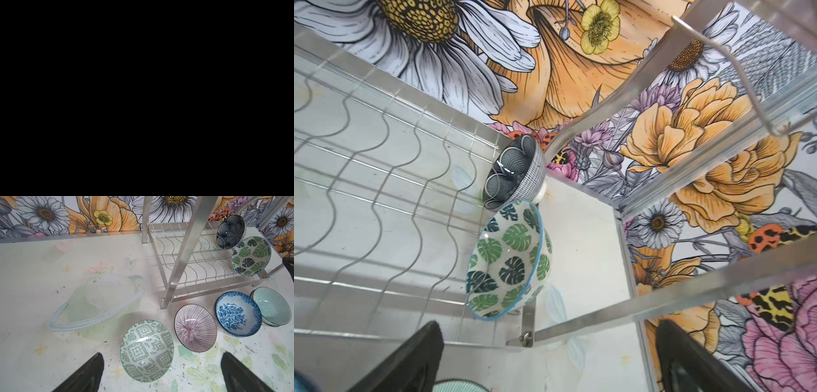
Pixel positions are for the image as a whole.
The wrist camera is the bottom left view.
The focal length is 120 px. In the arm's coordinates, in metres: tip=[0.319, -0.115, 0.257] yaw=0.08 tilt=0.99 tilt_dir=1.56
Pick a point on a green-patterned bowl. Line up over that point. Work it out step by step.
Green-patterned bowl: pixel (146, 349)
Spot straight below the gripper: (147, 365)
Error right in the image ≈ -0.005 m
Error up in the image ≈ 0.031 m
Image right, in the arm's axes = (cos(yaw), sin(yaw)) = (cos(0.08), sin(0.08)) = (0.997, 0.080)
Image up, in the arm's axes = (-sin(yaw), cos(yaw)) = (-0.080, 0.997)
Move = error right * image right + error up * image up = -0.005 * (0.997, 0.080) + 0.031 * (-0.080, 0.997) = (-0.007, 0.031) m
Target = tip + move = (0.319, -0.115) + (-0.007, 0.031) = (0.312, -0.084) m
Length of the move = sqrt((-0.007)^2 + 0.031^2) = 0.032 m
Lined up before moving (within 0.02 m)? 0.032 >= 0.02, so no
